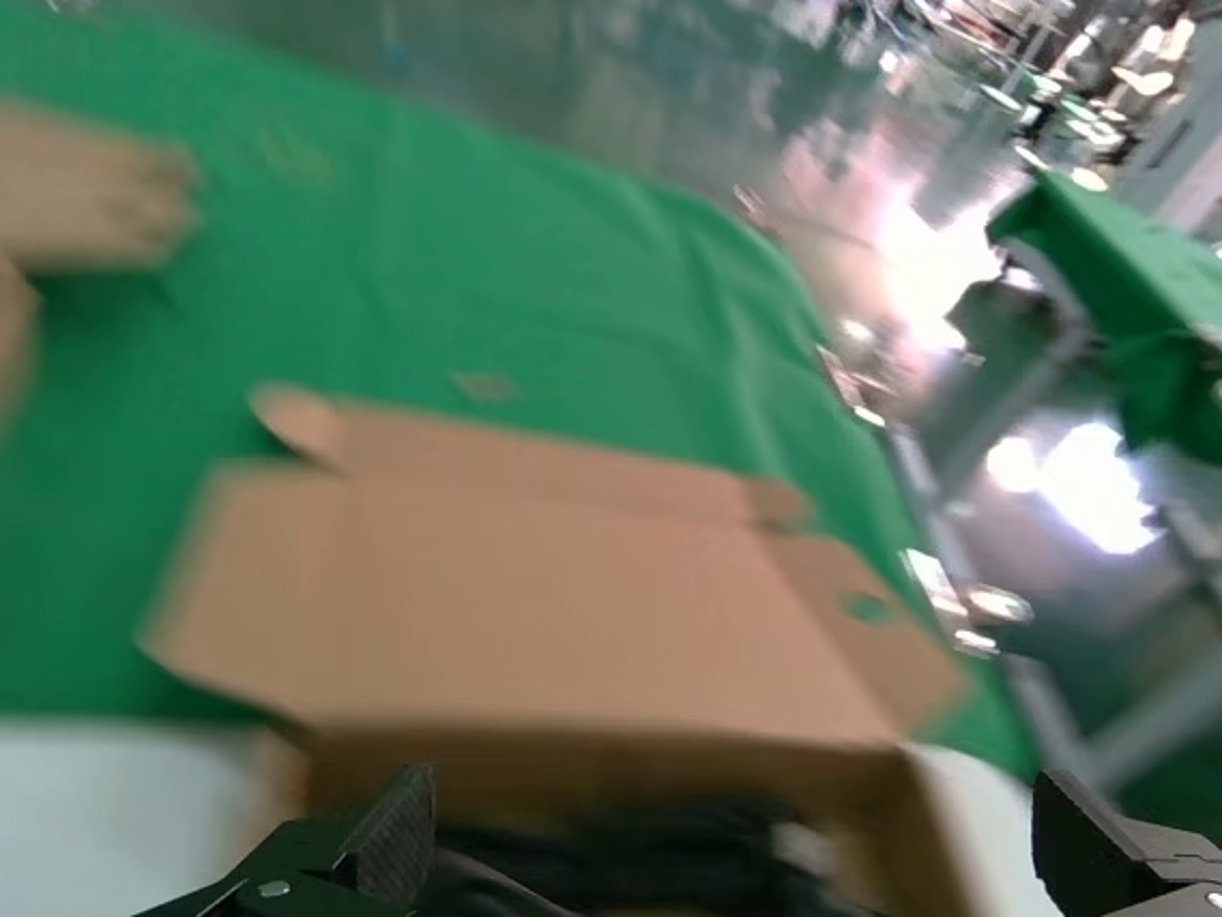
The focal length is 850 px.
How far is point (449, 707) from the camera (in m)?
0.285
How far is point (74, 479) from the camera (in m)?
0.348
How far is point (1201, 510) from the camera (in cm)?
257.2
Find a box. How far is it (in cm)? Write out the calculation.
Pixel: (576, 628)
Edges: (179, 573), (917, 723)
Span in pixels = √((917 − 179)² + (723 − 573)²) = 753 px
True span ≈ 30.0 cm
Depth = focal length × true span ÷ span in pixels = 850 × 30.0 ÷ 753 = 33.9 cm
